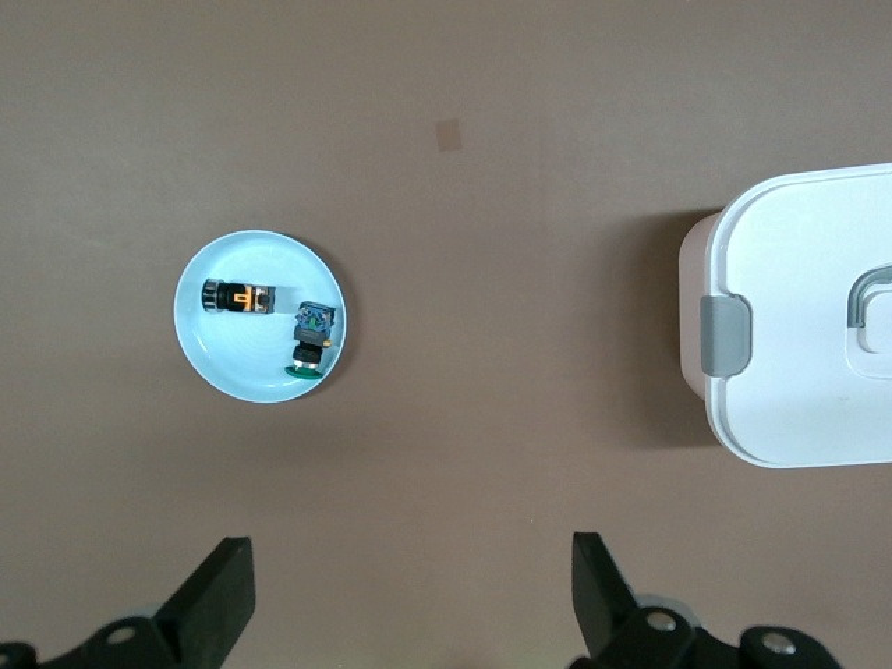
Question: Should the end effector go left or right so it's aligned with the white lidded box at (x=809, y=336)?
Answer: Easy: right.

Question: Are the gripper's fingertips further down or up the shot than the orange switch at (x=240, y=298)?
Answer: In the shot, the gripper's fingertips appear further down.

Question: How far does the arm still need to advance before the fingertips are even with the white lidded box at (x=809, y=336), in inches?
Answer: Looks like 10.0 inches.

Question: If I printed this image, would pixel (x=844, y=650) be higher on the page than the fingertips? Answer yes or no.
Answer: No.

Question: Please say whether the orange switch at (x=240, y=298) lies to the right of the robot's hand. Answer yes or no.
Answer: no

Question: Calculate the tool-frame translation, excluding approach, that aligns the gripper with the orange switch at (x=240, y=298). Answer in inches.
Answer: It's 8.0 inches left and 2.8 inches up.

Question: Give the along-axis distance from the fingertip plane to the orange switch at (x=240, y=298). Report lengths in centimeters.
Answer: Around 39.0 centimeters forward.

